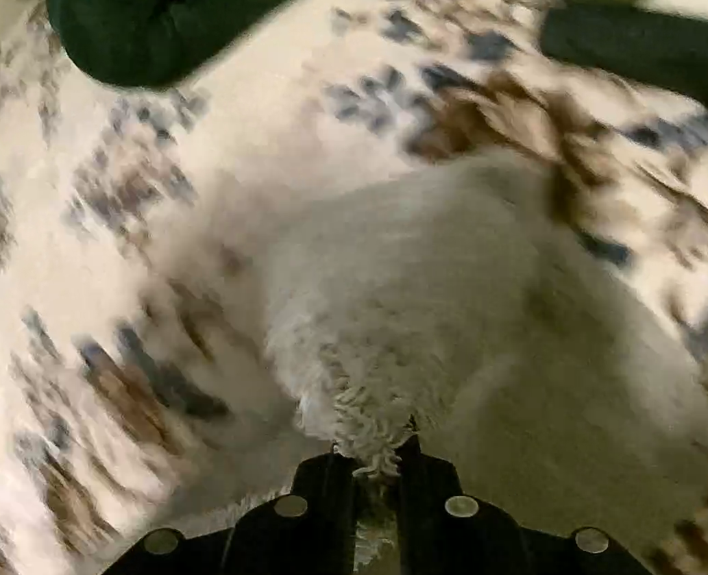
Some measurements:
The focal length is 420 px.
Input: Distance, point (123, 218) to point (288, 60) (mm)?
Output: Around 171 mm.
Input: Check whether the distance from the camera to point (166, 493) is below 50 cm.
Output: Yes
